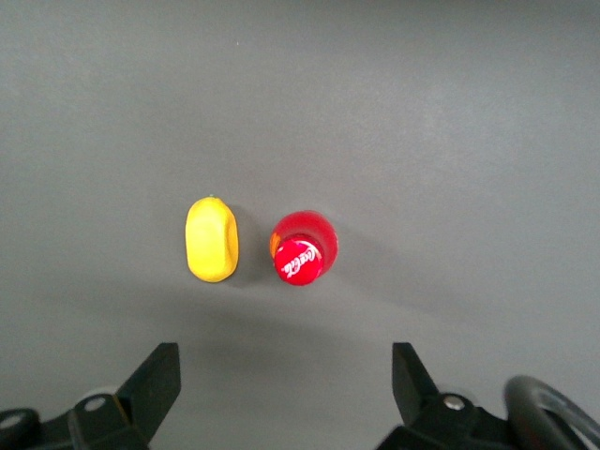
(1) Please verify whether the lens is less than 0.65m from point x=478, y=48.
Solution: Yes.
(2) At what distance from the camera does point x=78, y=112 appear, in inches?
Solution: About 14.4in.
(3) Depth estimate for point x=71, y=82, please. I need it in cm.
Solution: About 36.4cm.
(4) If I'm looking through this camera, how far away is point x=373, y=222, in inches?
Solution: About 14.5in.
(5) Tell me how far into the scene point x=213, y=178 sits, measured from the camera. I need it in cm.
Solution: About 36.8cm.
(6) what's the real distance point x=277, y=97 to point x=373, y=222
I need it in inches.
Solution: About 6.3in.
